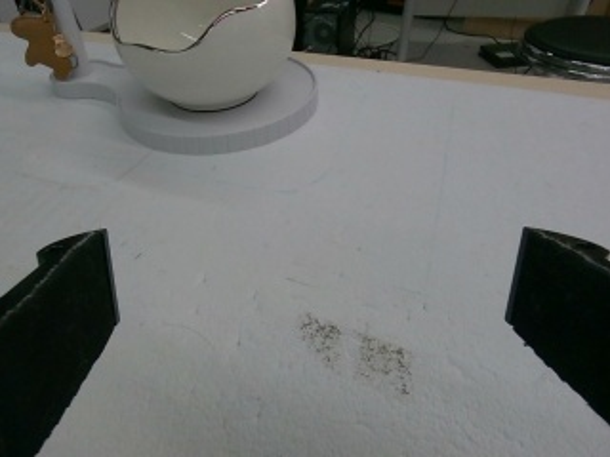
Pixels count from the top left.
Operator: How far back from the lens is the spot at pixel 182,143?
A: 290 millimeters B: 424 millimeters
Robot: A
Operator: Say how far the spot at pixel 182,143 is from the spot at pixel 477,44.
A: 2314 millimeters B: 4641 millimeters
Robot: A
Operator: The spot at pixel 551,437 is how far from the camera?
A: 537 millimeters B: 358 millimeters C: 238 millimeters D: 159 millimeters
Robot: D
